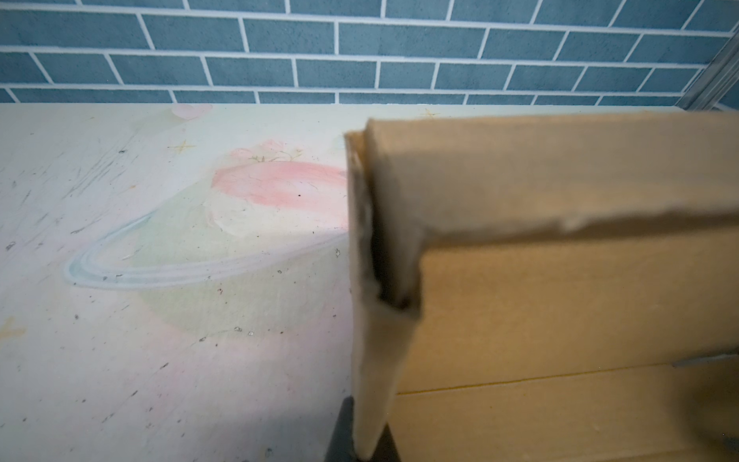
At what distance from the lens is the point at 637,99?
525 mm

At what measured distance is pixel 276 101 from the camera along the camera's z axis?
440mm

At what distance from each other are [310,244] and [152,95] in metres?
0.39

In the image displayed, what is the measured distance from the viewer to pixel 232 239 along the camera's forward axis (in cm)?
22.0

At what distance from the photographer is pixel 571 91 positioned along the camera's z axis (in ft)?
1.64

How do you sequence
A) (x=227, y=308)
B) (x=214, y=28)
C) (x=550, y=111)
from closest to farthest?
(x=227, y=308) < (x=214, y=28) < (x=550, y=111)

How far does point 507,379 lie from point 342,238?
15.0cm

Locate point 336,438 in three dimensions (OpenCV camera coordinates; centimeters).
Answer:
(-0.9, 5.4, 6.9)

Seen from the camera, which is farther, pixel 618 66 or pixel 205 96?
pixel 618 66

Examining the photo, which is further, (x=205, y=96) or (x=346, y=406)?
(x=205, y=96)

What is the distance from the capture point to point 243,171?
28.6 centimetres

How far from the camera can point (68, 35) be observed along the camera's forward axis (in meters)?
0.35

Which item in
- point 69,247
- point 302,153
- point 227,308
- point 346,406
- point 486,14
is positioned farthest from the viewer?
point 486,14

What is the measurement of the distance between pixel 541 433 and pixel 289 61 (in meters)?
0.48

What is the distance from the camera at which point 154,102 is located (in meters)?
0.41

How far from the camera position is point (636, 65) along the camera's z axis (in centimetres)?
48.8

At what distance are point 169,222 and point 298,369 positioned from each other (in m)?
0.17

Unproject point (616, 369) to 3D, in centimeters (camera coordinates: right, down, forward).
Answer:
(14.3, 7.5, 15.4)

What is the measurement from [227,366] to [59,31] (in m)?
0.49

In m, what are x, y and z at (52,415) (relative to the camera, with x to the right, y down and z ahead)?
(-0.171, 0.092, 0.127)

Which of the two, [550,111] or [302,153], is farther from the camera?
[550,111]

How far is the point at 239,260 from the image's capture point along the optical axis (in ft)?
0.68

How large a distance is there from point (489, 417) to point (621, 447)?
2.52 inches
